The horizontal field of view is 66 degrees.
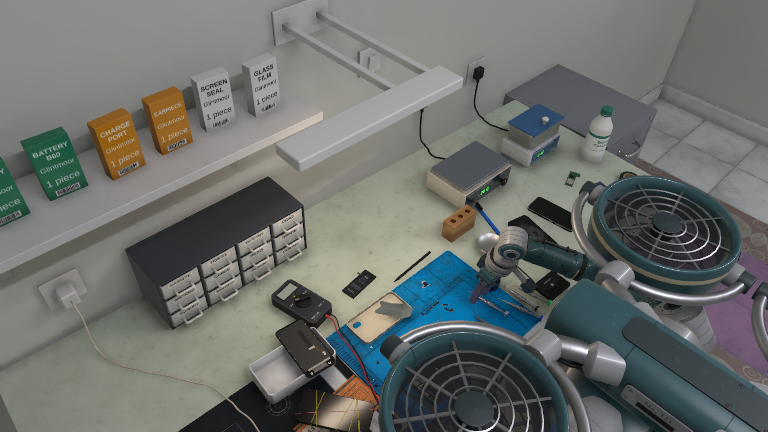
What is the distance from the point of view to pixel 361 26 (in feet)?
5.072

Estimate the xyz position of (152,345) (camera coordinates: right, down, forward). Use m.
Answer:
(-0.538, 0.301, 1.373)

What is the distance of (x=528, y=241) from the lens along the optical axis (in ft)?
4.085

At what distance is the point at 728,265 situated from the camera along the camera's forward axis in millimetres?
927

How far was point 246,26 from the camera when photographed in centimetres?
129.8

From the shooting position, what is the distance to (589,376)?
818 mm

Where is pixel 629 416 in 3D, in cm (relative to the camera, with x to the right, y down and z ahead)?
(34.5, 28.2, 83.1)

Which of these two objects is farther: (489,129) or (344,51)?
(489,129)

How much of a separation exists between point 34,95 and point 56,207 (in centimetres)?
20.5

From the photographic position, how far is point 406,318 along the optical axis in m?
1.451

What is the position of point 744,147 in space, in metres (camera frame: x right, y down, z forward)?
(2.018, -0.383, 3.308)

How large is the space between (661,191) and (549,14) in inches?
53.04

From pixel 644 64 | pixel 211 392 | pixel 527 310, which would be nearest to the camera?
pixel 211 392

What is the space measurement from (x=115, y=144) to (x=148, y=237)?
37.2cm

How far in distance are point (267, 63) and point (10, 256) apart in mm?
596

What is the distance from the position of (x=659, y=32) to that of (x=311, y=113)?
99.39 inches

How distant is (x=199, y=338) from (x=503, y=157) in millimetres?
1012

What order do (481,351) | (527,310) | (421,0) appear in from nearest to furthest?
(481,351) → (527,310) → (421,0)

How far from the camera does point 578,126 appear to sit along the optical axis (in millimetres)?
2134

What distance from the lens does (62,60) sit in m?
1.063

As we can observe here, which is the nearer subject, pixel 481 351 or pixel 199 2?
pixel 481 351

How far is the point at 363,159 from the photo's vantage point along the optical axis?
1862 millimetres

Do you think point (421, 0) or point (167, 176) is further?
point (421, 0)
